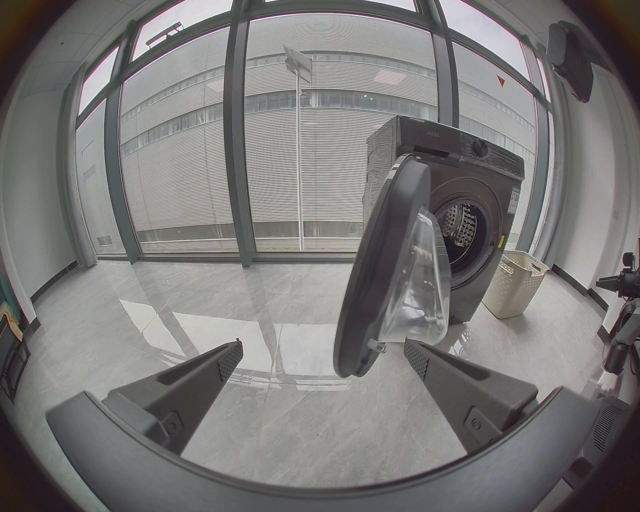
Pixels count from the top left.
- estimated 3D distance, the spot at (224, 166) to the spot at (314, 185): 0.665 m
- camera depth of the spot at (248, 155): 1.063 m
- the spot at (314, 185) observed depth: 1.163 m
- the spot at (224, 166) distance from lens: 1.059 m
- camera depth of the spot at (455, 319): 0.698 m
